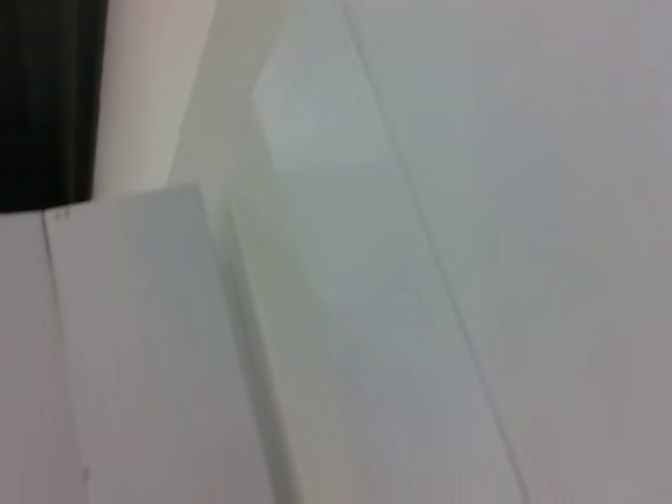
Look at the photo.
Q: How far off is the surface at <534, 127> from whoever took this picture?
A: 56.7 cm
Q: In this picture, how far from the camera is the surface at <277, 203>?
A: 111.2 cm
Q: So how far away from us is the surface at <432, 411> in this picture?
A: 74.3 cm
